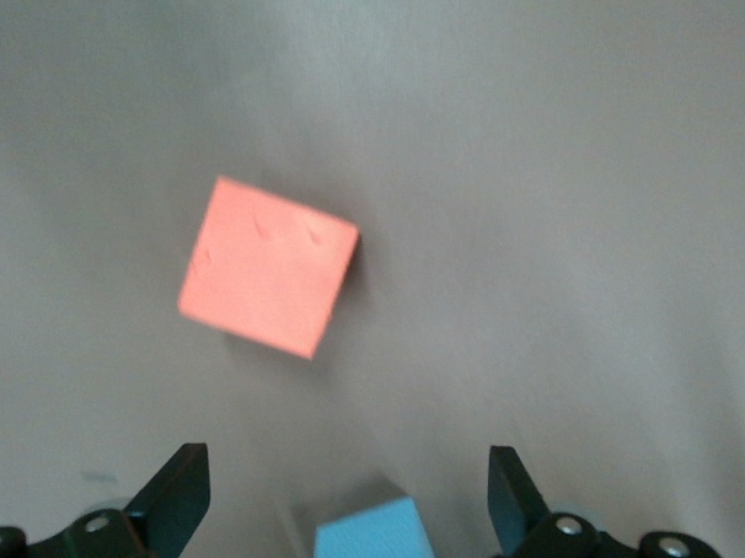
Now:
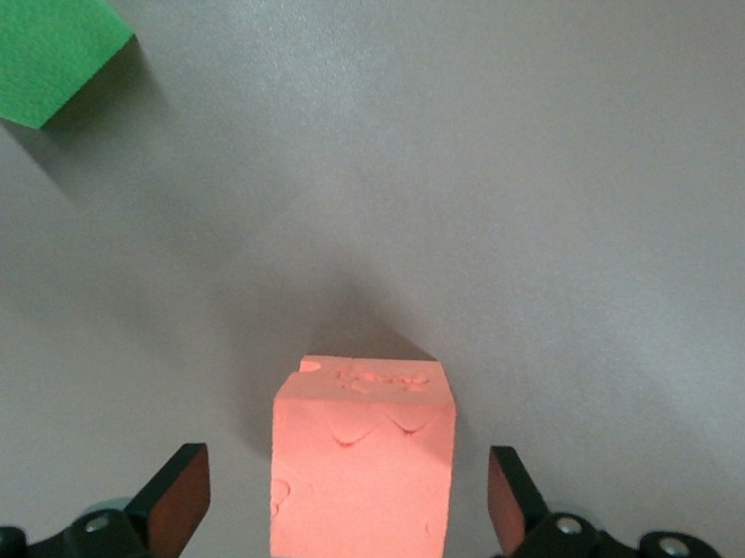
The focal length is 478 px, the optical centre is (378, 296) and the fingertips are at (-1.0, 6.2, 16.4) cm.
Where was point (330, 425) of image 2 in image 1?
[255, 210]
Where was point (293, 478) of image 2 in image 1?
[215, 246]
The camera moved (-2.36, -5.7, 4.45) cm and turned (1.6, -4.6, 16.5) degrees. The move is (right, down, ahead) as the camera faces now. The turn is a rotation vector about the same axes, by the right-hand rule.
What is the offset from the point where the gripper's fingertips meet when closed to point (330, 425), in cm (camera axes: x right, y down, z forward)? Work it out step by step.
In image 1: (255, 210)
Lens distortion: small
Corrected for the turn = (255, 210) rotated by (-1.6, 4.6, -16.5) degrees = (278, 257)
Parallax in y = 257 − 425 = -168 px
Pixels from centre = 257 − 296 = -39 px
Depth = (focal length × move down − pixels from centre × move ahead) / parallax = (478 × (-5.7) − (-39) × 4.45) / (-168) = (-2724.6 − (-173.55)) / (-168) = -2551.05 / (-168) = 15.2 cm
Right of the camera = (x − centre x) × depth / focal length = (330 − 378) × 15.2 / 478 = -1.5 cm
Down from the camera = (y − centre y) × depth / focal length = (425 − 296) × 15.2 / 478 = 4.1 cm
Offset = (right, down, depth) − fingertips = (-1.5, 4.1, 15.2) − (-1.0, 6.2, 16.4) = (-0.5, -2.1, -1.2) cm
Between the fingers? no
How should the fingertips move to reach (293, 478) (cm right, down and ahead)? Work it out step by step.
In image 1: (215, 246)
Lens distortion: small
Corrected for the turn = (215, 246) rotated by (-1.6, 4.6, -16.5) degrees = (251, 302)
Parallax in y = 302 − 478 = -176 px
Pixels from centre = 302 − 296 = 6 px
Depth = (focal length × move down − pixels from centre × move ahead) / parallax = (478 × (-5.7) − 6 × 4.45) / (-176) = (-2724.6 − 26.7) / (-176) = -2751.3 / (-176) = 15.6 cm
Right of the camera = (x − centre x) × depth / focal length = (293 − 378) × 15.6 / 478 = -2.8 cm
Down from the camera = (y − centre y) × depth / focal length = (478 − 296) × 15.6 / 478 = 5.9 cm
Offset = (right, down, depth) − fingertips = (-2.8, 5.9, 15.6) − (-1.0, 6.2, 16.4) = (-1.8, -0.3, -0.8) cm
Between the fingers? yes
